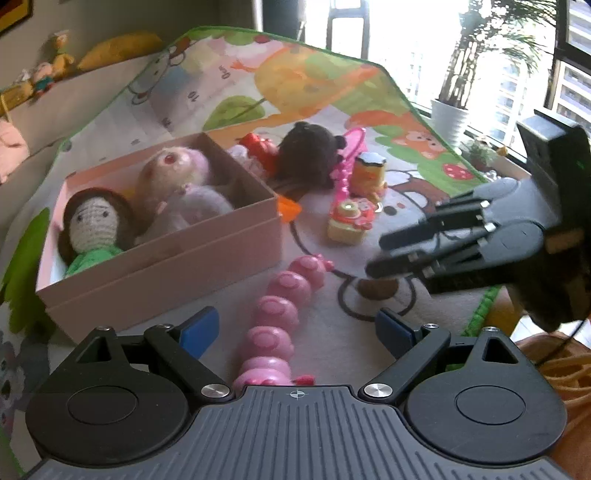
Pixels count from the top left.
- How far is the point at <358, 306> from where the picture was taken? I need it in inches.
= 8.3
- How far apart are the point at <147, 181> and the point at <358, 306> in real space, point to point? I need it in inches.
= 8.7
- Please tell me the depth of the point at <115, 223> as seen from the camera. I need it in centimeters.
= 21.1
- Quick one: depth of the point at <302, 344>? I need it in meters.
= 0.185
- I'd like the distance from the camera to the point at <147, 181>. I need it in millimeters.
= 233
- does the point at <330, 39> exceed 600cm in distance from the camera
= no
